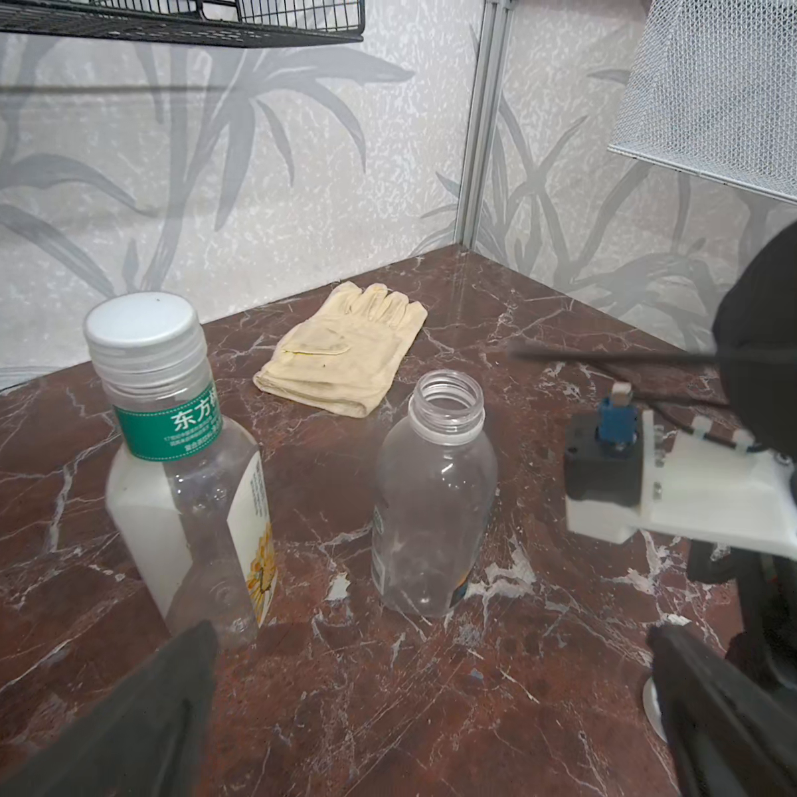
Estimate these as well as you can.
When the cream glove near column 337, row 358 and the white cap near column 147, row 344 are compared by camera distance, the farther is the cream glove.
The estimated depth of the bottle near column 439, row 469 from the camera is 9 in.
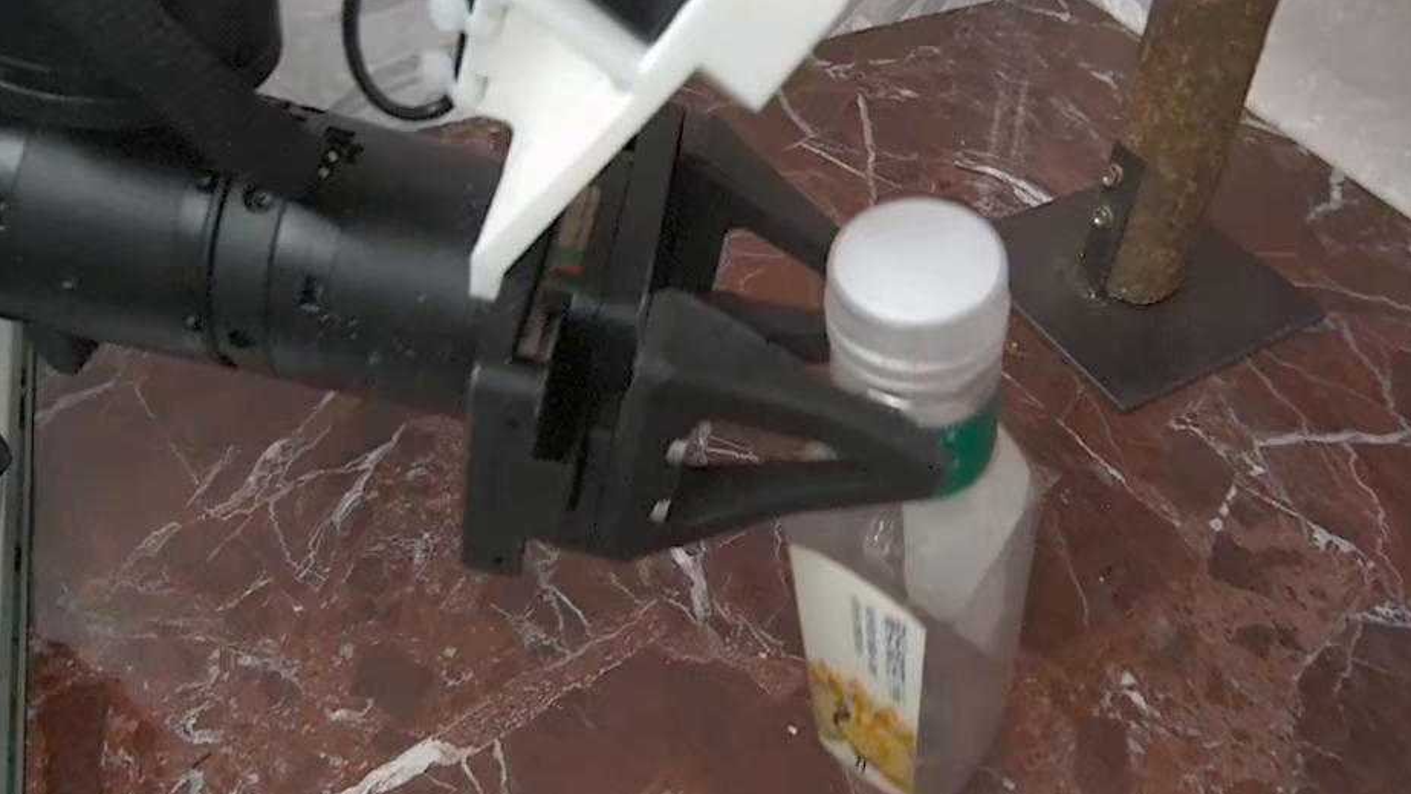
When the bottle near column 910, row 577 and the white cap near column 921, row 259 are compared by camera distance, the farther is the bottle.
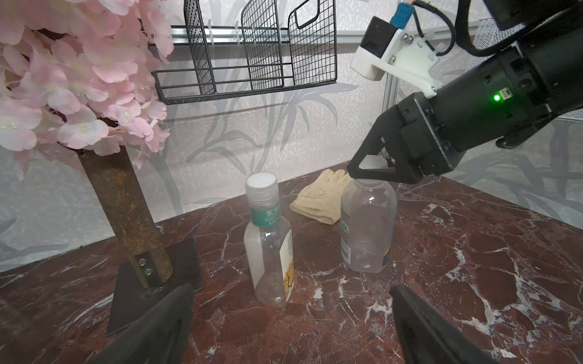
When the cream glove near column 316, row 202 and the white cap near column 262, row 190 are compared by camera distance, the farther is the cream glove.
